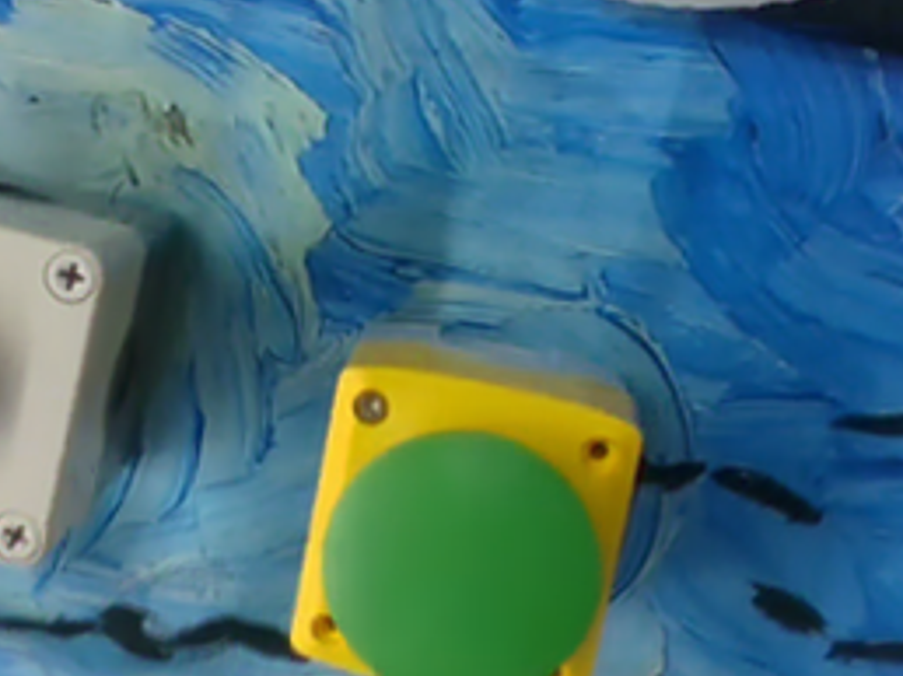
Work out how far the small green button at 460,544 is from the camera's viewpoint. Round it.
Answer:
33cm.
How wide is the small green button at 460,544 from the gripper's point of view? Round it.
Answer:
I'd put it at 6cm.
